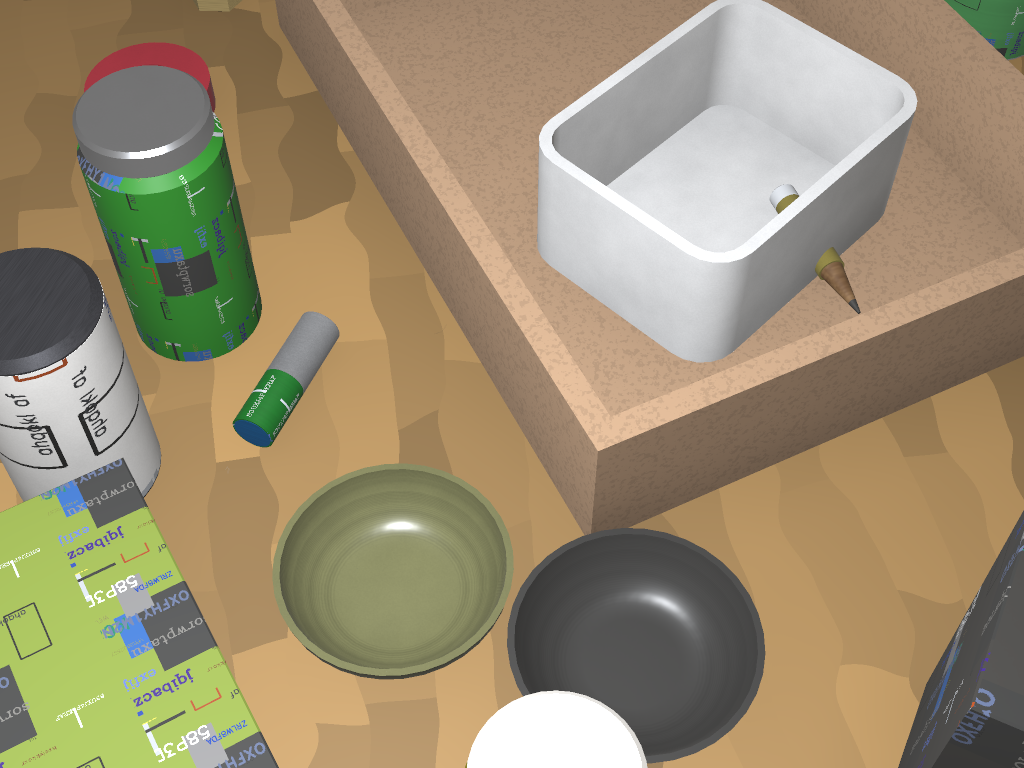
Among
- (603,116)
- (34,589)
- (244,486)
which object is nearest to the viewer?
(34,589)

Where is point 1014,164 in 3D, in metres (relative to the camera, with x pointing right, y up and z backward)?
(0.257, 0.112, -0.711)

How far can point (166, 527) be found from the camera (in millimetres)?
630

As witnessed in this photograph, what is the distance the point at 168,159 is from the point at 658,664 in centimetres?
29.5

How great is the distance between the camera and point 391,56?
0.818 m

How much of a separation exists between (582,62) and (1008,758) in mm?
510

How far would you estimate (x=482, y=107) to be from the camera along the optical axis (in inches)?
31.16

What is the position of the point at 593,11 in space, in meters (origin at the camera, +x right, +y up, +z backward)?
(0.049, 0.226, -0.842)

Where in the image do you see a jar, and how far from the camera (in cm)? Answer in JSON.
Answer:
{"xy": [169, 210], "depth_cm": 59.6}

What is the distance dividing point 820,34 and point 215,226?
1.070 ft

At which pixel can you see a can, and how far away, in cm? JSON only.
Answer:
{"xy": [65, 378], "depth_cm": 54.8}

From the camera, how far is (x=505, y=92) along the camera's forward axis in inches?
31.46

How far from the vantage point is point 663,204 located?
74.2cm

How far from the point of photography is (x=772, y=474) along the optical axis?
0.647 metres

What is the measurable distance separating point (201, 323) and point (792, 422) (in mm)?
279

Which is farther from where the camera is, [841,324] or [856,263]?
[856,263]

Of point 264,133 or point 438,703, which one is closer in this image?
point 438,703

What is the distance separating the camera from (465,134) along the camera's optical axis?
778 mm

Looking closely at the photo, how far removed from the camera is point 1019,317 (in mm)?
652
